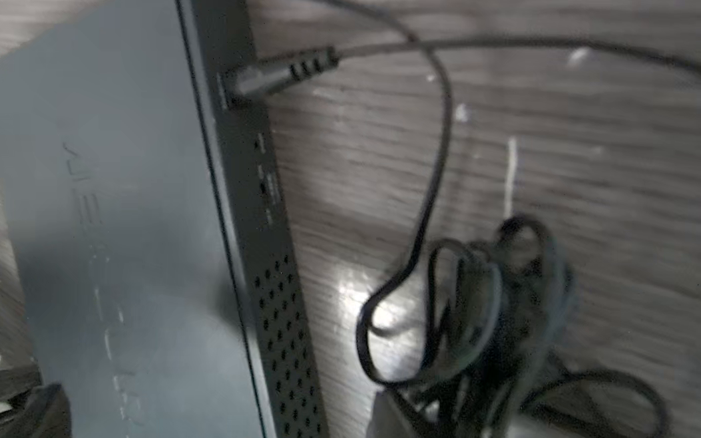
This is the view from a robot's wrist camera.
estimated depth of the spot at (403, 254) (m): 0.12
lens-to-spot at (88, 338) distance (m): 0.13
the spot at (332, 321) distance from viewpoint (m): 0.13
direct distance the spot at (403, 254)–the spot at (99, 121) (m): 0.08
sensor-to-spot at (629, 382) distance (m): 0.11
